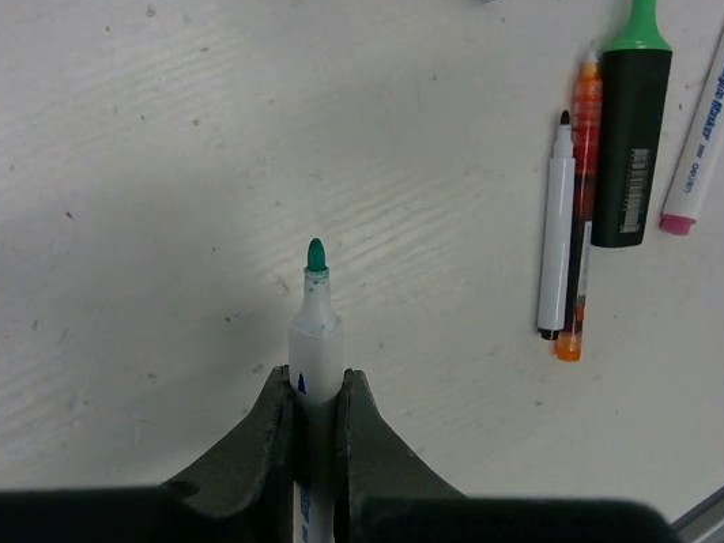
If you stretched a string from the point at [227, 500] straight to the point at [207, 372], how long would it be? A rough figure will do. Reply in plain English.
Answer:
From the point at [227, 500] to the point at [207, 372] it is 0.11 metres.
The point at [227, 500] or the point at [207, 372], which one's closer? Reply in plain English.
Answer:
Between the point at [207, 372] and the point at [227, 500], the lens is nearest to the point at [227, 500].
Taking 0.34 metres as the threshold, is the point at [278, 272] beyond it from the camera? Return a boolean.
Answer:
False
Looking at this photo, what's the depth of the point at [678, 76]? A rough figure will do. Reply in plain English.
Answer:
Relative to the camera, the point at [678, 76] sits at a depth of 0.22 metres.
